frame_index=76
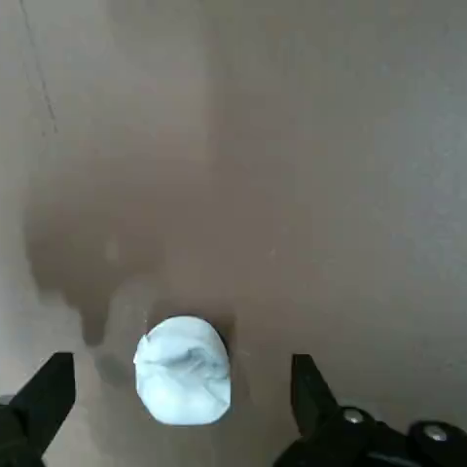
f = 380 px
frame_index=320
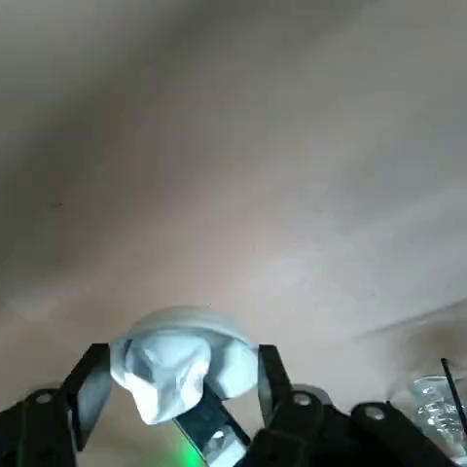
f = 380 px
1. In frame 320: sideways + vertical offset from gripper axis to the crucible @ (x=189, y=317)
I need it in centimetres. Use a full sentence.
For a straight-on approach to the crucible @ (x=189, y=317), shift the end effector 0.2 centimeters to the right and 1.8 centimeters up.
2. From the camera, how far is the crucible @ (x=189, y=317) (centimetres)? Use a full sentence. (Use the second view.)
The camera sees the crucible @ (x=189, y=317) at a depth of 15.7 centimeters.
